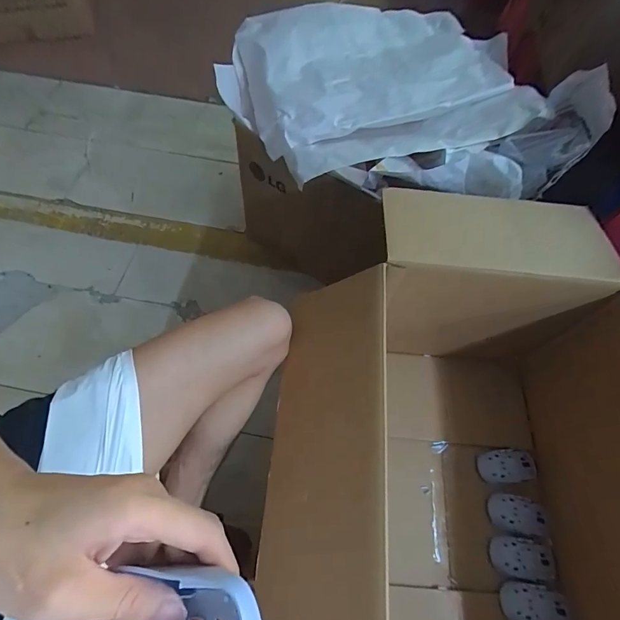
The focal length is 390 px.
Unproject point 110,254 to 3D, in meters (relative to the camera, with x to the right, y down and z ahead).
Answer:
(-0.605, -0.169, 1.163)

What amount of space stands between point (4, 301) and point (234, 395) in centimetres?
91.8

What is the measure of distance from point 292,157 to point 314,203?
0.138m

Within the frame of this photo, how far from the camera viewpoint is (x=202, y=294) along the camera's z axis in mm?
1090

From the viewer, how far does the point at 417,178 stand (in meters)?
0.683

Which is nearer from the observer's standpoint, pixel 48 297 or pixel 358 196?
pixel 358 196

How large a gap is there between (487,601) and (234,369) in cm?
53.9

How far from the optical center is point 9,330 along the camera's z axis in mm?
1029

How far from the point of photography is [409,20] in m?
0.948

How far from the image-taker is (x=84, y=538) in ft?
0.554

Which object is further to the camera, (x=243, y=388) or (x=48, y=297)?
(x=48, y=297)

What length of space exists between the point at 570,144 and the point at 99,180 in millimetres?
1399

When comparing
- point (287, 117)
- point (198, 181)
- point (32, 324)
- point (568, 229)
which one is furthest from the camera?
point (198, 181)

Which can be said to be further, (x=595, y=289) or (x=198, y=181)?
(x=198, y=181)

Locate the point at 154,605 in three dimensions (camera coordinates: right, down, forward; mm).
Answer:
(-76, 143, 186)

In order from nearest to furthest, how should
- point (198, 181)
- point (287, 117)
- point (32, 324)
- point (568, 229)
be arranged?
1. point (568, 229)
2. point (287, 117)
3. point (32, 324)
4. point (198, 181)

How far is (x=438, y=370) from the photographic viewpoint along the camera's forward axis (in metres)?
0.804

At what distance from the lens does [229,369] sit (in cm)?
52.2

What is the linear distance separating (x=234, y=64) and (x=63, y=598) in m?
0.943

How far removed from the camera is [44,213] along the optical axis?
1236 mm

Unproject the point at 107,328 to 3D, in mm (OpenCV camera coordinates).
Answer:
(-554, 50, 1050)

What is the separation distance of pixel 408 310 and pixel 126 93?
149.4 centimetres

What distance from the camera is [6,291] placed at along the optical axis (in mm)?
1078
